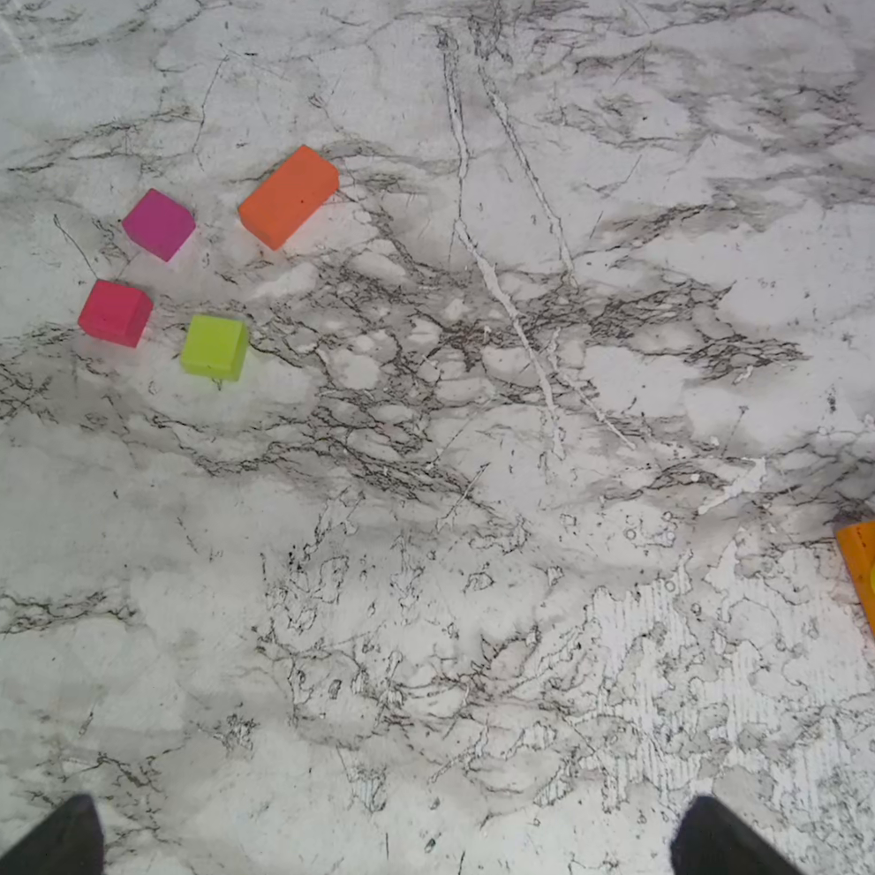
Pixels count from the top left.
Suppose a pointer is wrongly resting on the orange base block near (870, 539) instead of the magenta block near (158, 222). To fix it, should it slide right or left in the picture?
Left.

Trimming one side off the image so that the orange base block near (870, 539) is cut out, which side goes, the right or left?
Right.

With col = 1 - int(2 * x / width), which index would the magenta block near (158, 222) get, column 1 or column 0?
Column 1.

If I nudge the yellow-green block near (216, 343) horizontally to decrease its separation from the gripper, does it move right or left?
Right.

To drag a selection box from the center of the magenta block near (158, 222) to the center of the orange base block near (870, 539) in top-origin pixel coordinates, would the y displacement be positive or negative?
Positive.

